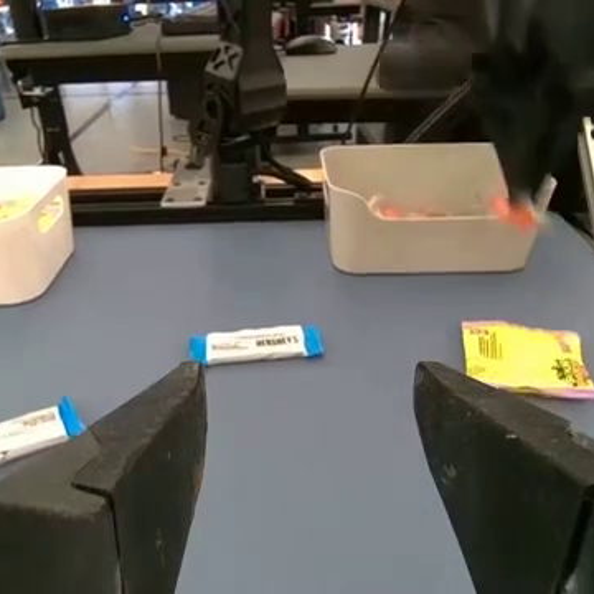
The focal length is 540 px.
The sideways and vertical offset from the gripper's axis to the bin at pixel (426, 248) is 0.128 m to the right and 0.059 m down.
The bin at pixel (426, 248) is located 0.383 m from the end effector's fingertips.
